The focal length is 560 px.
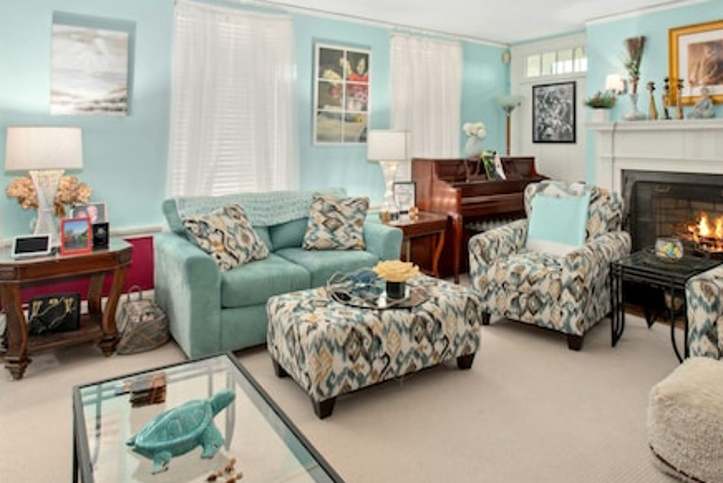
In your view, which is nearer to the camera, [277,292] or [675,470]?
[675,470]

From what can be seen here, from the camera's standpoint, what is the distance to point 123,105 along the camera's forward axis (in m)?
4.22

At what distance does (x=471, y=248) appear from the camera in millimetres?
3932

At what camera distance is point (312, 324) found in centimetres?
274

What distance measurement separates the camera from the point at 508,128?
20.4 ft

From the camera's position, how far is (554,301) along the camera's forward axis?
11.4 ft

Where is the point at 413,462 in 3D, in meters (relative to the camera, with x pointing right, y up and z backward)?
(0.22, -0.91, -2.32)

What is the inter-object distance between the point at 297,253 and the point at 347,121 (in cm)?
163

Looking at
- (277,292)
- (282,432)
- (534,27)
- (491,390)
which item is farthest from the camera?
(534,27)

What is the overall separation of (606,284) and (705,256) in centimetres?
97

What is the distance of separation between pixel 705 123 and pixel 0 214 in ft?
16.7

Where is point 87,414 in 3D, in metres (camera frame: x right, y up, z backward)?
(-0.95, -0.60, -2.04)

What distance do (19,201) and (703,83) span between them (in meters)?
5.06

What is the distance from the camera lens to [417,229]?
4.80 metres

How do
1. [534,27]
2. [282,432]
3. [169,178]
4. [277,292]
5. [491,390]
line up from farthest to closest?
[534,27] > [169,178] > [277,292] > [491,390] > [282,432]

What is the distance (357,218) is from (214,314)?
141cm

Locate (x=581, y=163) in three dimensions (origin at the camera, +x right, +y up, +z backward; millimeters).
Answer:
(2255, 798, -5635)

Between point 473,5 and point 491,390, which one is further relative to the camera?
point 473,5

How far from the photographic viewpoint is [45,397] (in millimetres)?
3056

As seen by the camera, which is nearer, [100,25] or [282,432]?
[282,432]

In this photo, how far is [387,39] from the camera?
5.40 metres

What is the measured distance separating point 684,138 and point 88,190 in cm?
445

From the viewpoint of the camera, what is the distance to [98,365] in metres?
3.48
